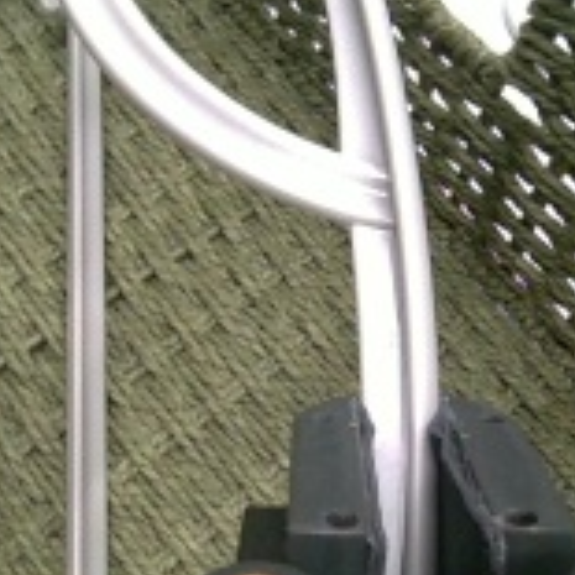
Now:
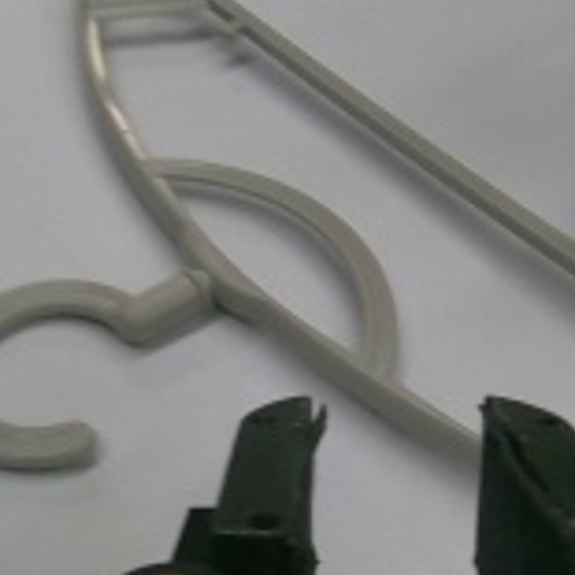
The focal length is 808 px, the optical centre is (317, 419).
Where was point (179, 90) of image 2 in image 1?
out of view
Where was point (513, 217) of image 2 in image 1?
out of view
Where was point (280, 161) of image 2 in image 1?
out of view
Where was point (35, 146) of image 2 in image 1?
out of view
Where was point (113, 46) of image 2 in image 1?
out of view
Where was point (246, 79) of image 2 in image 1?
out of view
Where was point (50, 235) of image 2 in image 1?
out of view
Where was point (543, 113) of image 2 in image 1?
out of view
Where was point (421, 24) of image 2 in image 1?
out of view
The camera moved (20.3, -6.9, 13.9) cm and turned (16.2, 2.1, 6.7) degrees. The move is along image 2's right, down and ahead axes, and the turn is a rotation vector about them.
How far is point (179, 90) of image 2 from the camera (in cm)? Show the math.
Same point in image 1: out of view, so can't triangulate
Estimated depth ≈ 32.2 cm
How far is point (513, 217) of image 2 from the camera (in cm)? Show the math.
Same point in image 1: out of view, so can't triangulate
Estimated depth ≈ 28.7 cm
